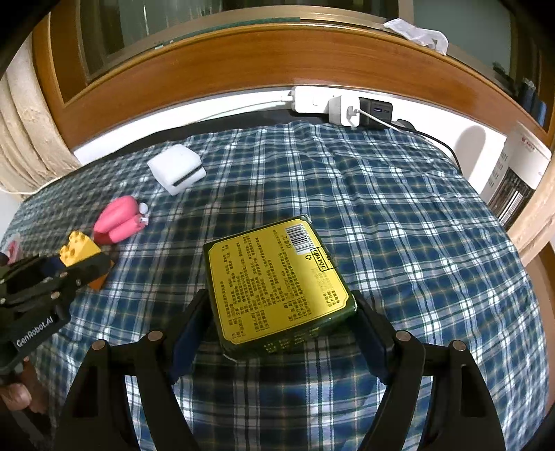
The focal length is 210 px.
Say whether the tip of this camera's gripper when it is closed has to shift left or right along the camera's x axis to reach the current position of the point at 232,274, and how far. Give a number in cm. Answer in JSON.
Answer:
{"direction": "left", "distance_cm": 2.4}

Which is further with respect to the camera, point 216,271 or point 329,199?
point 329,199

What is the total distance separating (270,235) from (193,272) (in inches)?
2.60

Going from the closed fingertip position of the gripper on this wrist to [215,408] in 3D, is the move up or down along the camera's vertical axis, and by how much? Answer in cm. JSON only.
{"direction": "down", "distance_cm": 5.7}

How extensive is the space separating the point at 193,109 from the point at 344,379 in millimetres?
401

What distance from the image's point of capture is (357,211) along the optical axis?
0.551 ft

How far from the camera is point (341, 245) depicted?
0.482 feet

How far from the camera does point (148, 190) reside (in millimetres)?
211

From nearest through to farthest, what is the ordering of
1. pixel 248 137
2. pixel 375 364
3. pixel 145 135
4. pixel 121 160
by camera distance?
pixel 375 364, pixel 248 137, pixel 121 160, pixel 145 135

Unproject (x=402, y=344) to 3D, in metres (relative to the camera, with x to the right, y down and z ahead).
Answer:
(0.048, 0.042, 0.064)

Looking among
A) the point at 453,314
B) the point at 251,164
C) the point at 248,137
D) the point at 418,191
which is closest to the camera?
the point at 453,314

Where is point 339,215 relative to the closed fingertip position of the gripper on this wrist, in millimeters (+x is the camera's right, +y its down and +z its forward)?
(48, -52, 37)

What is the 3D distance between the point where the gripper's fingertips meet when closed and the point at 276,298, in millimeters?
37

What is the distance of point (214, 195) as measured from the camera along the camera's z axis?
0.19 metres

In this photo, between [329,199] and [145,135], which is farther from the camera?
[145,135]

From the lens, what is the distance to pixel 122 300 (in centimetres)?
12.7

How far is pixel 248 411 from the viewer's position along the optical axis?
0.08m

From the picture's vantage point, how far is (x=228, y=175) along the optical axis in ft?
0.70

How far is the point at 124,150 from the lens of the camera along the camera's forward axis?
309 millimetres

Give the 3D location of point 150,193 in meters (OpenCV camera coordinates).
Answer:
(-0.145, -0.048, 0.208)

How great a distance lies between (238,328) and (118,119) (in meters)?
0.43

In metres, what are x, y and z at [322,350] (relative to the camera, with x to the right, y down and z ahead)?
(0.024, 0.063, 0.103)

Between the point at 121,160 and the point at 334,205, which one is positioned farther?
the point at 121,160

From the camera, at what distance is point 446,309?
10.5 centimetres

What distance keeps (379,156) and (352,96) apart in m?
0.09

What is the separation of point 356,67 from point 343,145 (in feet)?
0.53

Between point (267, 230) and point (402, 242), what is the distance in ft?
0.34
